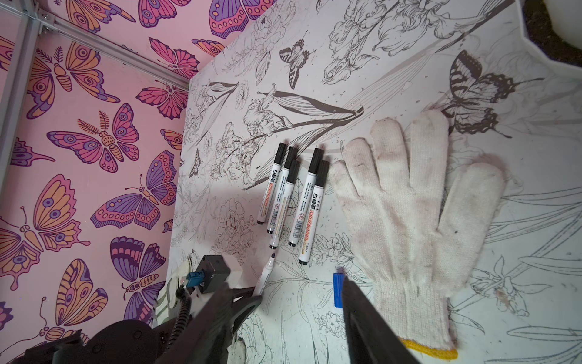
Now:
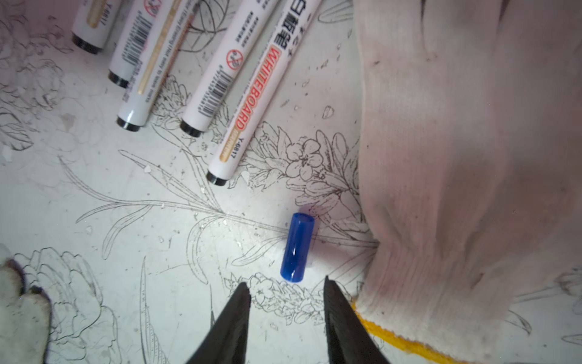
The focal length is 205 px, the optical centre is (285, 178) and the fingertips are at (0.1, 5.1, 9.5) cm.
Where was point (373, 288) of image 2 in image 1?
[376, 306]
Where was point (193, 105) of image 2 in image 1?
[291, 234]
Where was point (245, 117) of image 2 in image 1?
[307, 235]
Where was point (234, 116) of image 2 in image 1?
[304, 235]
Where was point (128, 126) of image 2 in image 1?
[273, 247]
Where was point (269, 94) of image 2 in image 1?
[314, 224]
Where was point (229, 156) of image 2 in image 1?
[305, 251]
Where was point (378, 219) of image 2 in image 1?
[367, 268]
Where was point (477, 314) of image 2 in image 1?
[429, 313]
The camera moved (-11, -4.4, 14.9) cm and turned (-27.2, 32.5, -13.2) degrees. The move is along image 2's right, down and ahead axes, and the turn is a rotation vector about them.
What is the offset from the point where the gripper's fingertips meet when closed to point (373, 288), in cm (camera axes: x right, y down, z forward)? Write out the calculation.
In image 1: (376, 306)
Lens distortion: small
Without the rotation = (376, 306) rotated by (27.2, -32.5, 13.2) degrees = (234, 193)
Shift in x = 234 - 373 = -139 px
Pixels from centre = 234 - 285 = -51 px
Depth = (focal length · move right - pixels from centre · move ahead) / shift = (205 · (-11) - (-51) · 14.9) / (-139) = (-2255 - (-759.9)) / (-139) = -1495.1 / (-139) = 10.8 cm
Right of the camera ≈ 4.6 cm
Down from the camera ≈ 5.4 cm
From the fingertips = (right, down, depth) - fingertips = (4.6, 5.4, 10.8) - (0.1, 5.1, 9.5) = (4.5, 0.3, 1.3) cm
If I closed now, would that point be between the fingertips? maybe
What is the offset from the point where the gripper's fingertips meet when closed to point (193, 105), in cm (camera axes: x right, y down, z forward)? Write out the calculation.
In image 1: (291, 234)
Lens distortion: small
Without the rotation = (291, 234) rotated by (27.2, -32.5, 13.2) degrees = (159, 118)
Shift in x = 159 - 193 = -34 px
Pixels from centre = 159 - 285 = -126 px
Depth = (focal length · move right - pixels from centre · move ahead) / shift = (205 · (-11) - (-126) · 14.9) / (-34) = (-2255 - (-1877.4)) / (-34) = -377.6 / (-34) = 11.1 cm
Right of the camera ≈ -5.1 cm
Down from the camera ≈ -3.7 cm
From the fingertips = (right, down, depth) - fingertips = (-5.1, -3.7, 11.1) - (0.1, 5.1, 9.5) = (-5.2, -8.8, 1.6) cm
If I closed now, would that point be between the fingertips? no
